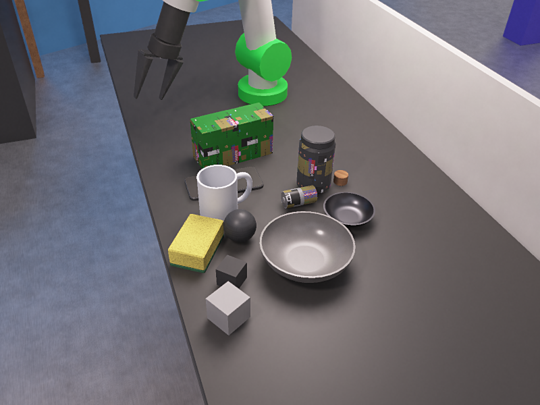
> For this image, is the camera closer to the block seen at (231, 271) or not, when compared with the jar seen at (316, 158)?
Yep
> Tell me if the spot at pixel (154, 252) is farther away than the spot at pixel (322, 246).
Yep
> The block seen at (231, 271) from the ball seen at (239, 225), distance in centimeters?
Roughly 9.3 centimetres
